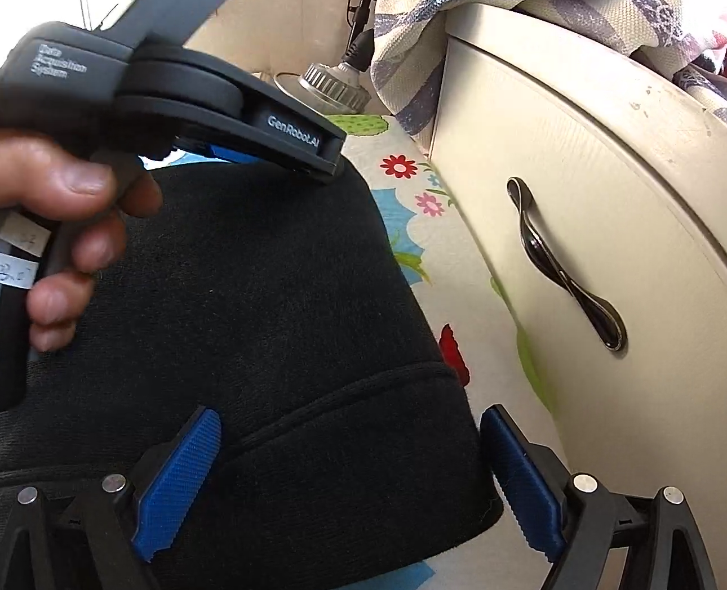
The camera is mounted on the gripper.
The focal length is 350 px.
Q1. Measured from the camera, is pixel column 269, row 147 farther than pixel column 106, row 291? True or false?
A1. False

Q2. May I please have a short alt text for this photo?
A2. Hand-held grippers working with black fabric

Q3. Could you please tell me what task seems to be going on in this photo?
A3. Someone appears to be handling or folding a piece of fabric with hand-held grippers.

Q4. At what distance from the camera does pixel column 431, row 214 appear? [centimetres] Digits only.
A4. 27.7

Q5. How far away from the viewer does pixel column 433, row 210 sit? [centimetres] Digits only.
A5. 28.1

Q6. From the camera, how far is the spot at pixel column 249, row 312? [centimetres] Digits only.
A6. 12.8

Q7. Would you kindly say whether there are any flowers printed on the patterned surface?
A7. Yes, there are flowers printed on it.

